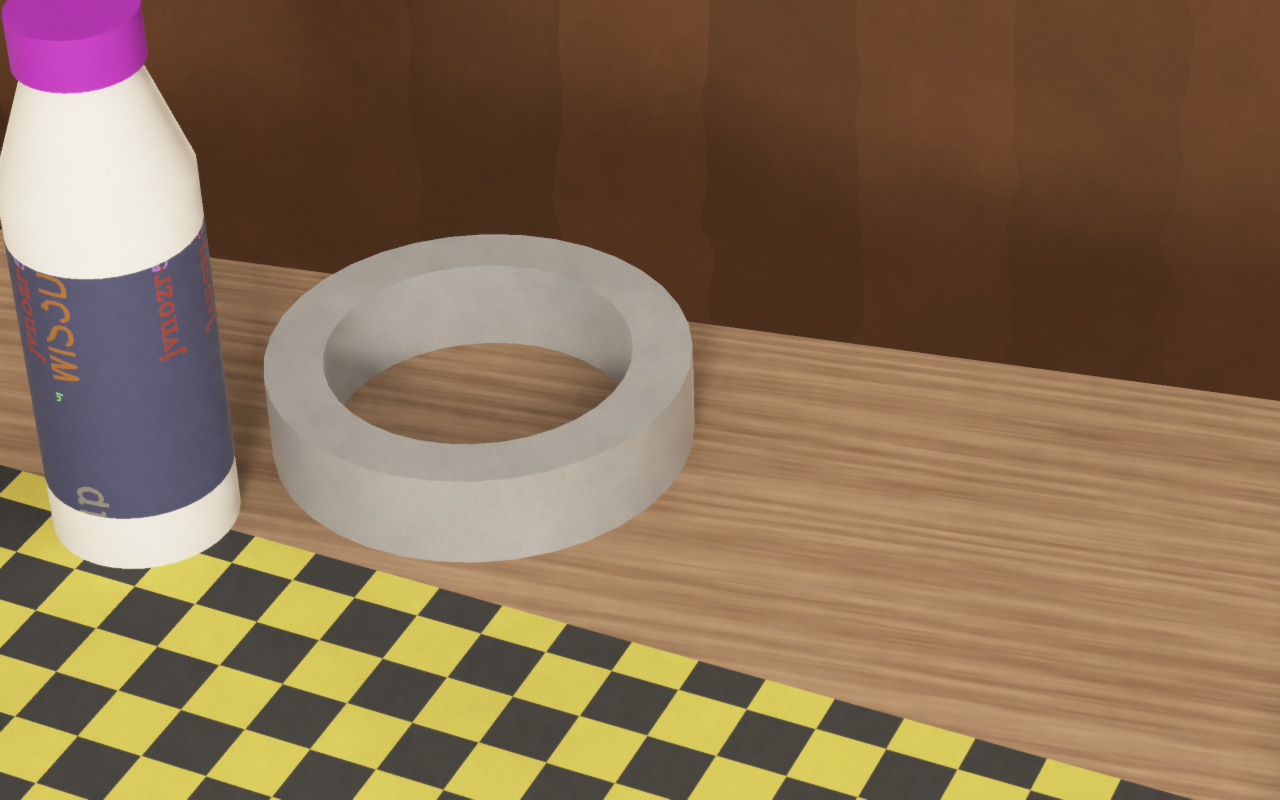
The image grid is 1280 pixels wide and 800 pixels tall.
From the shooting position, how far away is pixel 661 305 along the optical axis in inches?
31.79

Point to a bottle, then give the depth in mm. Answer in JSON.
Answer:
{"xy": [113, 291], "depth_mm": 721}

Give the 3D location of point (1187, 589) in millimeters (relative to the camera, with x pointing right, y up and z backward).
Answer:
(127, -44, -750)

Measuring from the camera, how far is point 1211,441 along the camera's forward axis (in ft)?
2.61

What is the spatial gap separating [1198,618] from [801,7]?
36.8 cm

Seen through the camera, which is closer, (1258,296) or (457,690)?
(457,690)

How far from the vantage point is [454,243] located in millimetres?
833

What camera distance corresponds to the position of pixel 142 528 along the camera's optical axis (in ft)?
2.49

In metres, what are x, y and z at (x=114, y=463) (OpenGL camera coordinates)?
(-0.121, -0.015, -0.749)

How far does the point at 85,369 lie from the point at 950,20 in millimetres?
399

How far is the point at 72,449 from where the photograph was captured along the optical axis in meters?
0.75

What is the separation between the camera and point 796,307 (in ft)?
3.69

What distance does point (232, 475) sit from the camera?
775 mm

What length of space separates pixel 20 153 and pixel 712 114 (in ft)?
1.35

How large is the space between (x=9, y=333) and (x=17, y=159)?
14.3cm

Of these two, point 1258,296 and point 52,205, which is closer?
point 52,205

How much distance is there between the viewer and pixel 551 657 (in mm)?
736
